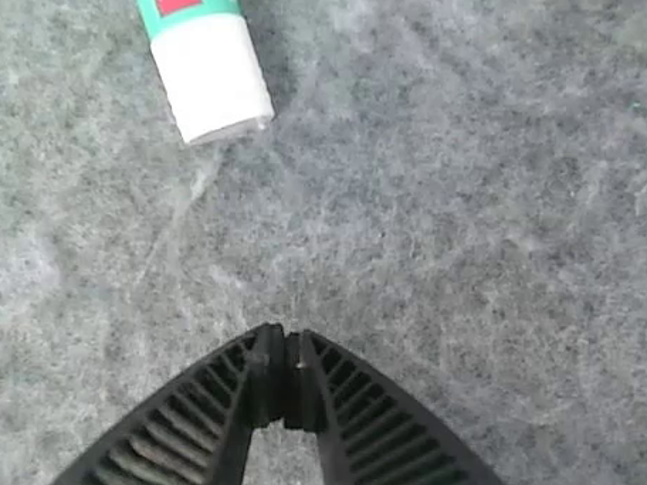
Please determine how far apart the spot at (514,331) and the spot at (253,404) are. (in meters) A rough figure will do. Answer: 0.06 metres
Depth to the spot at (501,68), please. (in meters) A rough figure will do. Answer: 0.15 metres
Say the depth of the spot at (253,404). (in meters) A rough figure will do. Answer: 0.12 metres
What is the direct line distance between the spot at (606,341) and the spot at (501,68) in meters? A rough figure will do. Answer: 0.06 metres
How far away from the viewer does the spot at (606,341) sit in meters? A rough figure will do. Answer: 0.14 metres
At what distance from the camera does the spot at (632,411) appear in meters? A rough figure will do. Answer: 0.13 metres
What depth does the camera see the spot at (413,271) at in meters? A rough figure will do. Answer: 0.14 metres
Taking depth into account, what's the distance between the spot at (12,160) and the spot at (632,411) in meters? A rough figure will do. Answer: 0.15 metres
